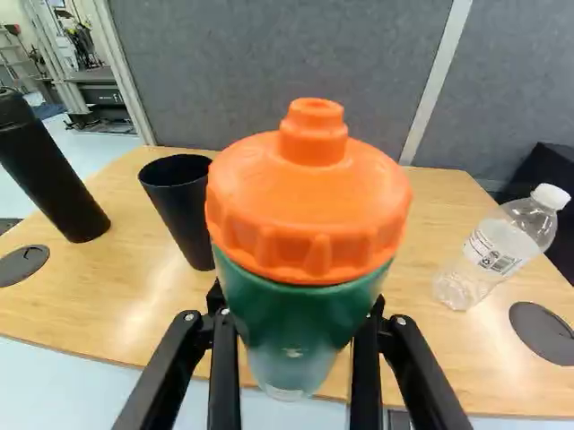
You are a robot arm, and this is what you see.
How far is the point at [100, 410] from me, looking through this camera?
Approx. 71.3 centimetres.
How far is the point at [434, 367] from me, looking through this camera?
Approx. 9.5 centimetres.
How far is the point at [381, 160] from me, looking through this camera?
Approx. 6.8 centimetres.
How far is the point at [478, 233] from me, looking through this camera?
Approx. 25.9 centimetres.
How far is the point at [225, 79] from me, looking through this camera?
Approx. 60.0 centimetres.
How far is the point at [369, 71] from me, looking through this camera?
Approx. 55.4 centimetres.
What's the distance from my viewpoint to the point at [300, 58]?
Approx. 55.2 centimetres.
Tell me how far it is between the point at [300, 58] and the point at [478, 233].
Approx. 57.1 centimetres.
